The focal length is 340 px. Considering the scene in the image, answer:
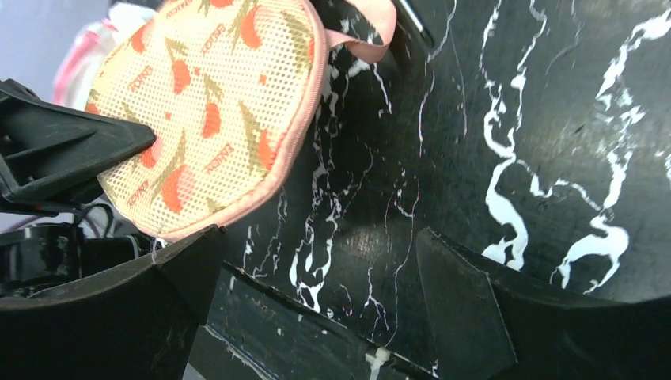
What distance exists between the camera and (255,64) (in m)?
0.185

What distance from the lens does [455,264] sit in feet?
0.333

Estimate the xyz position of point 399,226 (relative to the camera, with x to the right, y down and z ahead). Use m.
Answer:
(0.042, 0.021, 0.227)

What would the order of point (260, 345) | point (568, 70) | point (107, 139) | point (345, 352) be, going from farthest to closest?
point (260, 345)
point (345, 352)
point (107, 139)
point (568, 70)

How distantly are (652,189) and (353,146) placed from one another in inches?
6.58

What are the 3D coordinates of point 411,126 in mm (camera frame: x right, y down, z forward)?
(50, -44, 225)

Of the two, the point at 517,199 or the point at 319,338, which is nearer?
the point at 517,199

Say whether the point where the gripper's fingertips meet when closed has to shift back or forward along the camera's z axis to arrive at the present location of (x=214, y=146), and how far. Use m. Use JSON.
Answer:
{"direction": "forward", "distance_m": 0.046}

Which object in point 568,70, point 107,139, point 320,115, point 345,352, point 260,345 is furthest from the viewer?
point 260,345

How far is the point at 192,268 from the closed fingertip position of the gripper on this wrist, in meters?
0.053

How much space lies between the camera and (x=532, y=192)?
0.586 ft

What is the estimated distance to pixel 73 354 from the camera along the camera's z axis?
0.063 meters

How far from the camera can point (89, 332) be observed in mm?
66

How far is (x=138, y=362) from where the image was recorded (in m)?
0.083

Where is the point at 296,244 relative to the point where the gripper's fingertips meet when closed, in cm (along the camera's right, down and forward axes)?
(-2.5, 2.4, 13.6)

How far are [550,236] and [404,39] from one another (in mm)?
153

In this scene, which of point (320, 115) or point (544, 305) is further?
point (320, 115)

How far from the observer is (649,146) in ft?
0.494

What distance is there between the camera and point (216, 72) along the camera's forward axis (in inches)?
7.85

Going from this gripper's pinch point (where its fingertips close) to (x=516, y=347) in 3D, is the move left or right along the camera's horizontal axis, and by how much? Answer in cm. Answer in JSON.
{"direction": "right", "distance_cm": 4.4}

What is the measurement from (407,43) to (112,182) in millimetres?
217

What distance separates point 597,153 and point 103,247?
49.8 cm

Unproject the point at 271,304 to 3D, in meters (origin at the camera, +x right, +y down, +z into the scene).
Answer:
(-0.058, 0.099, 0.305)

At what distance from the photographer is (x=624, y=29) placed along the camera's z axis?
158 mm

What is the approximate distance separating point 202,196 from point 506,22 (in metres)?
0.196

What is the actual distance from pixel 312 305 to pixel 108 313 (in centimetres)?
21.0

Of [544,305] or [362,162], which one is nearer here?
[544,305]
